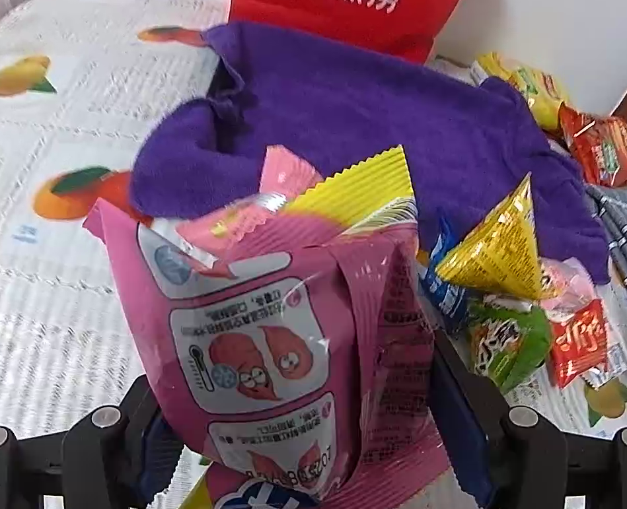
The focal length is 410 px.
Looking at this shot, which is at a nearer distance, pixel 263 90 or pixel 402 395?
pixel 402 395

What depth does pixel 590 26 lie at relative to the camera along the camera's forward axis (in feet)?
1.483

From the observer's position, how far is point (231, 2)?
0.345 meters

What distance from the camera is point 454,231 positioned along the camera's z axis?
0.799 ft

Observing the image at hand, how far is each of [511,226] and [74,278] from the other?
0.759ft

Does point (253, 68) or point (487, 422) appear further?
point (253, 68)

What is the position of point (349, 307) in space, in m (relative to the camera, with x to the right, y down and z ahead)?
(0.007, 0.011, 0.081)

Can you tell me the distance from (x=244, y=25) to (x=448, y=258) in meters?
0.284

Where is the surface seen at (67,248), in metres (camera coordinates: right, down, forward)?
(-0.136, -0.002, 0.195)

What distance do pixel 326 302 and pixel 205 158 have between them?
161mm

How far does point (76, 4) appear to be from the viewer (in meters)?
0.357

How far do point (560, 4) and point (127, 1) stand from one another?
59.9 cm

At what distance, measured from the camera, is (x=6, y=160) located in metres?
0.213

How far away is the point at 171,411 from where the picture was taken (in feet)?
0.238

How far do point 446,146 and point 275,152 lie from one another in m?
0.205

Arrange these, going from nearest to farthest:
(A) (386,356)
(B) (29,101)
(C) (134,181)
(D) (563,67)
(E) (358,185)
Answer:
(A) (386,356), (E) (358,185), (C) (134,181), (B) (29,101), (D) (563,67)

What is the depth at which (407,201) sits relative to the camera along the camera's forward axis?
0.111 meters

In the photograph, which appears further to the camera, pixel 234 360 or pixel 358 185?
pixel 358 185

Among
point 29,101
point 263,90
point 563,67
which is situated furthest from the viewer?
point 563,67

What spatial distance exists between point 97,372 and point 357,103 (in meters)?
0.307

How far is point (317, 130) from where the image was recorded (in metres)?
0.312

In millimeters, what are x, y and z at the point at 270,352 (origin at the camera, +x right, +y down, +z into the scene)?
(-8, 18, 71)

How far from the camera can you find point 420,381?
0.323 feet
